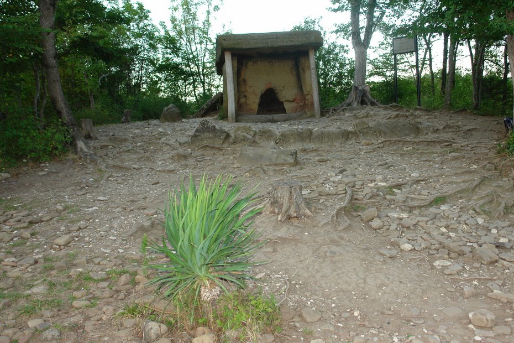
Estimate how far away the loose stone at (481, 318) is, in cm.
311.1
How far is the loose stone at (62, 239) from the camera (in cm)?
449.2
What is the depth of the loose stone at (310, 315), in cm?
323.6
